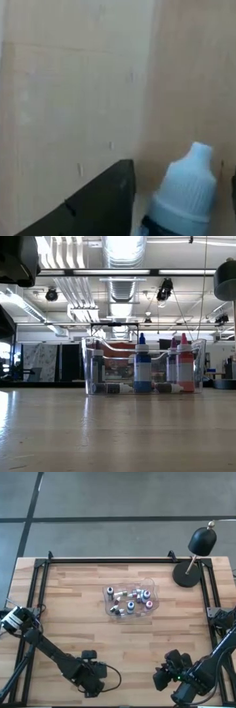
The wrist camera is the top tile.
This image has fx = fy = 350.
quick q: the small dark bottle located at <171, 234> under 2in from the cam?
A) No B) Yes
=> A
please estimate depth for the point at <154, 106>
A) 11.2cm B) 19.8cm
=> A
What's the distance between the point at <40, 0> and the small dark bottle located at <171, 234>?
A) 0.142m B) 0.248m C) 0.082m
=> C
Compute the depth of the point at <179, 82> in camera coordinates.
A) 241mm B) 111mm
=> B
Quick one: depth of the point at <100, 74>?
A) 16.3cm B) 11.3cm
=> B
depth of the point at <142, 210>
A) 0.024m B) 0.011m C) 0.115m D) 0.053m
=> C
